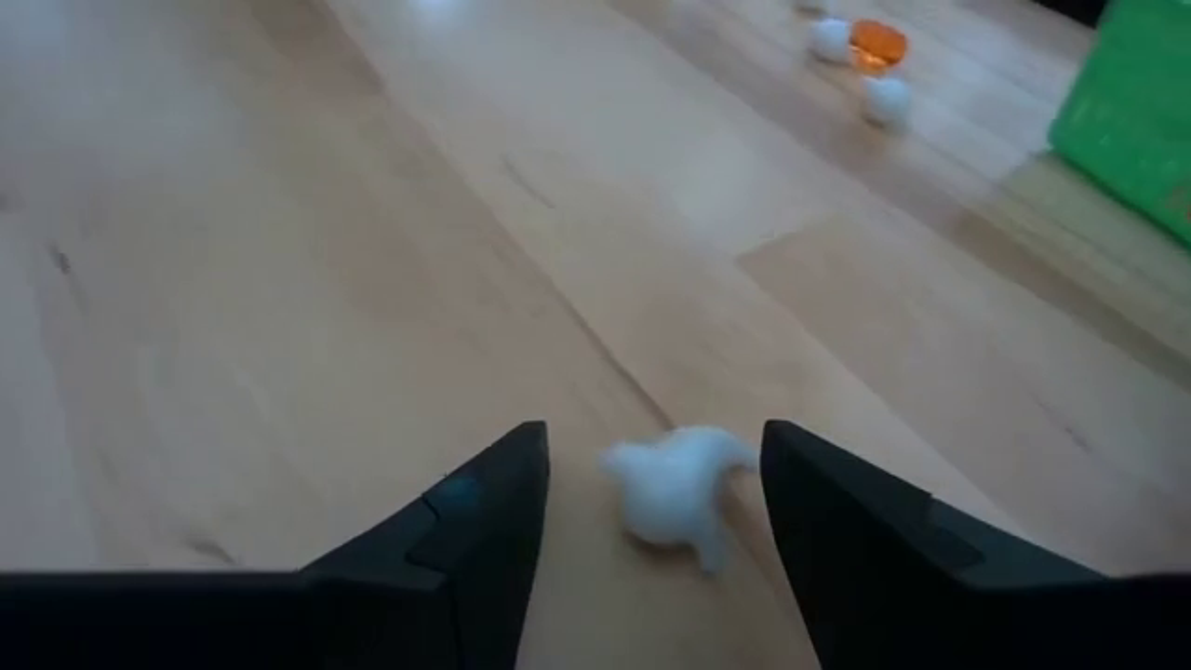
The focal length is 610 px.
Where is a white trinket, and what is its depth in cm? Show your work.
Pixel: (680, 488)
Opposite edges: (604, 467), (721, 503)
Apparent span = √((721 - 604)² + (503 - 467)²) = 122 px
Actual span ≈ 2.3 cm
Depth = focal length × actual span / apparent span = 610 × 2.3 / 122 = 11.5 cm
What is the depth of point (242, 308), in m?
0.127
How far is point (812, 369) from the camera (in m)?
0.141
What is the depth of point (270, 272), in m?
0.135
